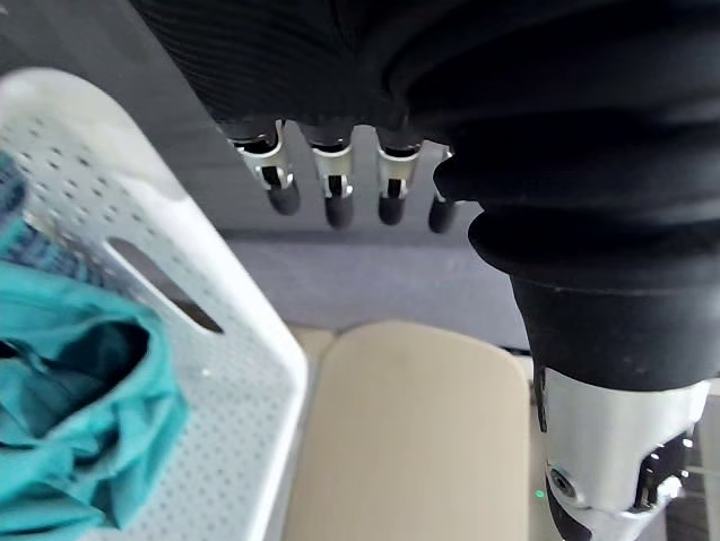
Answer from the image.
(1) depth of the point at (671, 121)
[inches] Just the number.
Solution: 1.8
(2) Find the distance between the point at (543, 369) and the camera. [inches] Just the number.
Solution: 3.5
(3) does the camera sit more than 5 inches from the point at (346, 118)
Solution: Nope
(4) How far off is the point at (324, 99) from whoever took this picture, in inches? Just the number.
Solution: 3.0
(5) How far does the camera sit from the point at (456, 183), in inches? Just the number.
Solution: 2.7
(6) Estimate the camera's range to the point at (376, 83). [inches] Just the number.
Solution: 2.7
(7) Where along the depth axis is the point at (677, 334), counting from the camera, in inches? Just the number.
Solution: 2.5
